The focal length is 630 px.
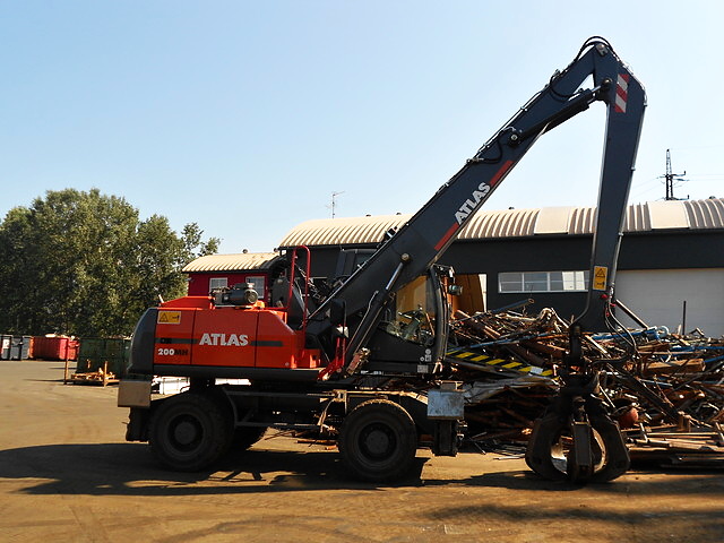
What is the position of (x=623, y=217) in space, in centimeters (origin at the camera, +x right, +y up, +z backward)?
(366, 75, -877)

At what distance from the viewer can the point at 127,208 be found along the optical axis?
2295 inches

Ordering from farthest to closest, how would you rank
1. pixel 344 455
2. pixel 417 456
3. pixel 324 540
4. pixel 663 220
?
pixel 663 220 → pixel 417 456 → pixel 344 455 → pixel 324 540

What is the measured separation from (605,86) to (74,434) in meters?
11.2

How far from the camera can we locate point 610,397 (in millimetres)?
11250

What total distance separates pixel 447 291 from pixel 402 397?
184 cm

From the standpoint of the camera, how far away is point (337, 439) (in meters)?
9.06

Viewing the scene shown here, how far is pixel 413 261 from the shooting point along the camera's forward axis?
9.37 m

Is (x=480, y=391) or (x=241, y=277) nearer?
(x=480, y=391)

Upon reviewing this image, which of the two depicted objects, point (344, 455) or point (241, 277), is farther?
point (241, 277)

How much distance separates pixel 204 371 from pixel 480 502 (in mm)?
4269

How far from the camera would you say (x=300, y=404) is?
911 centimetres

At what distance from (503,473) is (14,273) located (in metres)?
62.8

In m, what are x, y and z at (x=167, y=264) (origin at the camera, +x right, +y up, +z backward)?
(-14.70, 0.56, -47.56)

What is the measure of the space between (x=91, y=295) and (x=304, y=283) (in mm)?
40847

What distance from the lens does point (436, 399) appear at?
28.1 ft

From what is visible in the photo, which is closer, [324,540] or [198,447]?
[324,540]

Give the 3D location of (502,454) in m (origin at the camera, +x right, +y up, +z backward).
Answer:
(2.37, -3.07, -10.55)

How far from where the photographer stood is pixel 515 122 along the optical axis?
957 cm

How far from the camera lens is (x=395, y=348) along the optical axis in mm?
9383

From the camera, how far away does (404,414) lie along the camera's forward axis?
8539 mm

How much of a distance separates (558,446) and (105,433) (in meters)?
8.54

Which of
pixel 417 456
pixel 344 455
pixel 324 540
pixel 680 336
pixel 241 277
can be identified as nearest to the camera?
pixel 324 540
